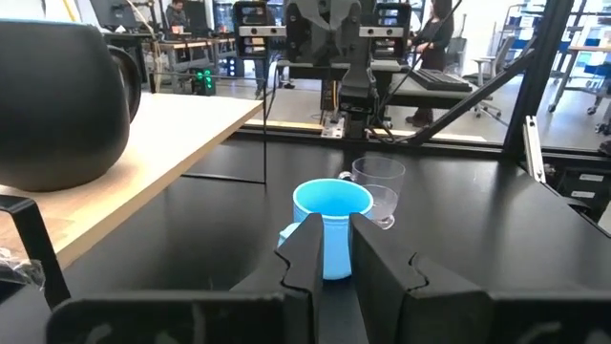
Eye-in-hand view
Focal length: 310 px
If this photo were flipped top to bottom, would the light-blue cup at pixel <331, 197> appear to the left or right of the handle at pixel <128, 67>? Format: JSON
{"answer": "right"}
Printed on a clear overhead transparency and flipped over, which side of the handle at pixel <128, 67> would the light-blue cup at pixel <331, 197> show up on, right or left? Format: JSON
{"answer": "left"}
